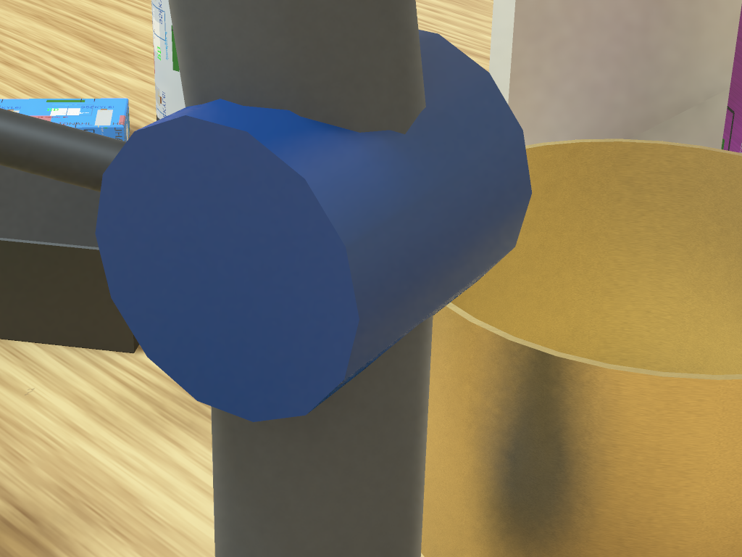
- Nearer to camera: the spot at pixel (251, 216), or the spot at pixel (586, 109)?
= spot at pixel (251, 216)
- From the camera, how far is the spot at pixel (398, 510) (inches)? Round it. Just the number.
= 18
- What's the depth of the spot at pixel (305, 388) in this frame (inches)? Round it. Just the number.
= 15
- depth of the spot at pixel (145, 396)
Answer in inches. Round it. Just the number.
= 27
